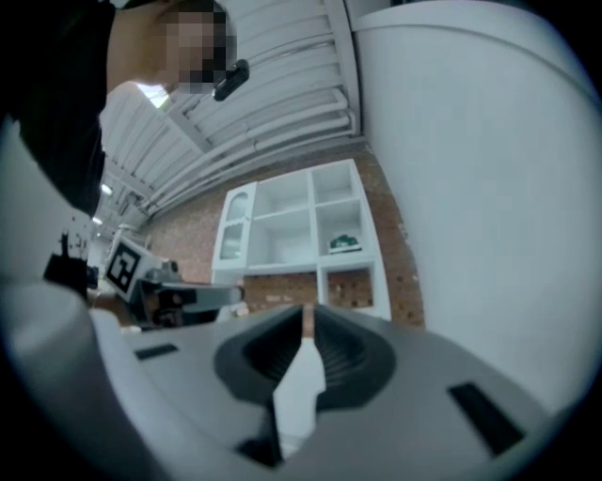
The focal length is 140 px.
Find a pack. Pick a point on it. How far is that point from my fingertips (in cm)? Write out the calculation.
Where the fingertips would meet: pixel (295, 302), depth: about 10.7 cm
Pack: pixel (345, 245), depth: about 67.6 cm
Ahead = object depth - fingertip depth = 67.6 - 10.7 = 56.9 cm
Right of the fingertips: about 21.2 cm
Down from the fingertips: about -0.8 cm
Total distance = sqrt(ahead^2 + right^2 + down^2) = sqrt(56.9^2 + 21.2^2 + (-0.8)^2) = 60.7 cm
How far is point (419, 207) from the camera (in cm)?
67.1
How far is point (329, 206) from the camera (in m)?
0.783
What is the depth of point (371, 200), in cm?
104.0
